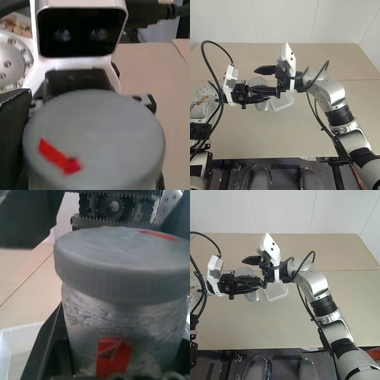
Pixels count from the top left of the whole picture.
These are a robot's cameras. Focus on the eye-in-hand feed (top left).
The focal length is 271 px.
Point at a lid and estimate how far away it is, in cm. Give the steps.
Pixel: (93, 139)
Opposite edges: (22, 142), (162, 168)
Size in pixels = √((162 − 22)² + (168 − 142)²) = 142 px
Actual size ≈ 4.3 cm
Depth = focal length × actual size ÷ size in pixels = 271 × 4.3 ÷ 142 = 8.2 cm
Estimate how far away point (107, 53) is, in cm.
15.0
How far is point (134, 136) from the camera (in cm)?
8.7
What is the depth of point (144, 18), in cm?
15.1
